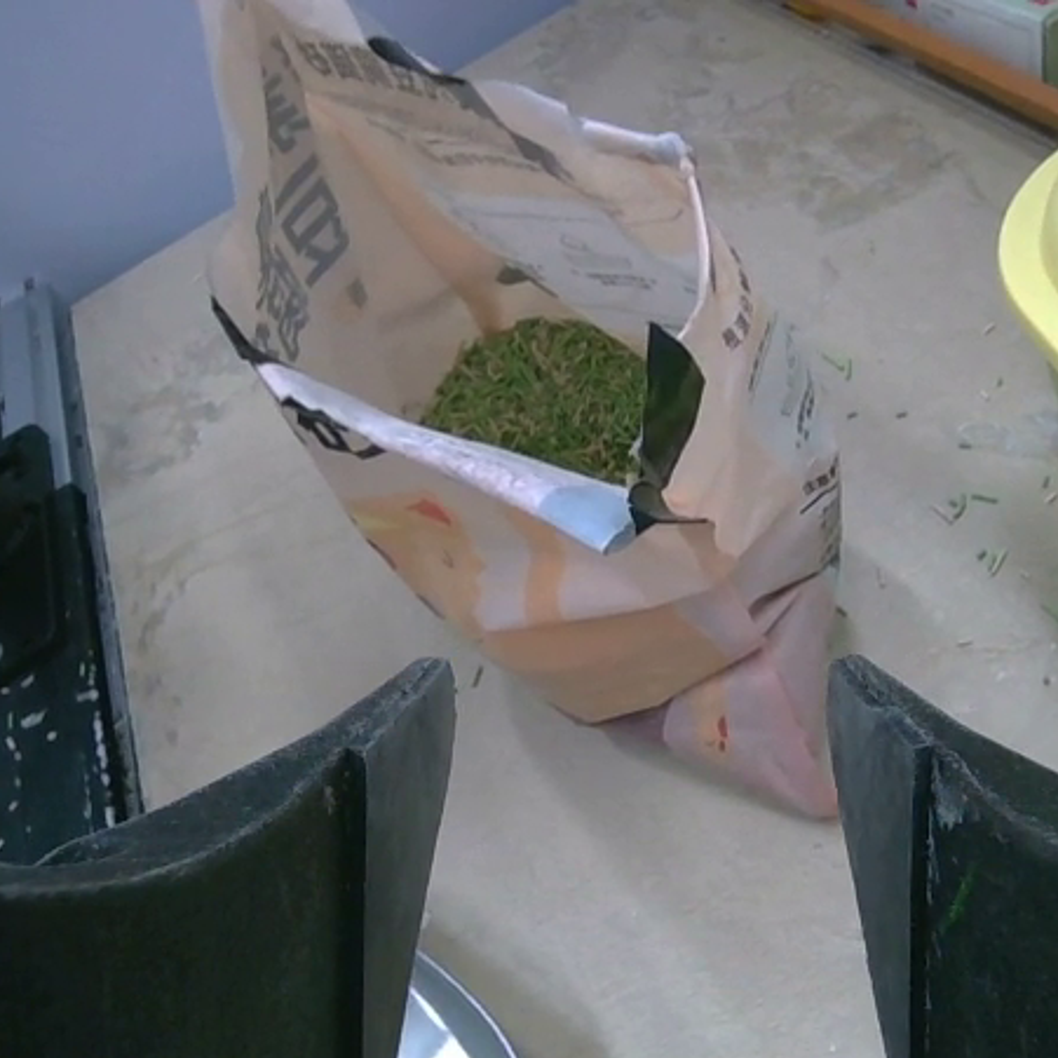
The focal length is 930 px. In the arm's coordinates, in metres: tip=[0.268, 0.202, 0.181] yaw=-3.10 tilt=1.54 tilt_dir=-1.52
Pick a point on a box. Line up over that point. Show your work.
Box: pixel (1049, 41)
Spot straight below the gripper: (811, 948)
Gap right in the image ~ 0.160 m
Gap up in the image ~ 0.361 m
Image right, in the arm's axes = (cos(yaw), sin(yaw)) = (cos(-3.10), sin(-3.10)) = (-0.999, -0.042)
Image up, in the arm's axes = (-sin(yaw), cos(yaw)) = (0.042, -0.999)
Move = gap right * image right + gap up * image up = 0.160 * (-0.999, -0.042) + 0.361 * (0.042, -0.999) = (-0.145, -0.367) m
Target = tip + move = (0.268, 0.202) + (-0.145, -0.367) = (0.123, -0.165) m
Length of the move = sqrt((-0.145)**2 + (-0.367)**2) = 0.395 m
Lined up before moving (within 0.02 m)? 0.395 >= 0.02, so no
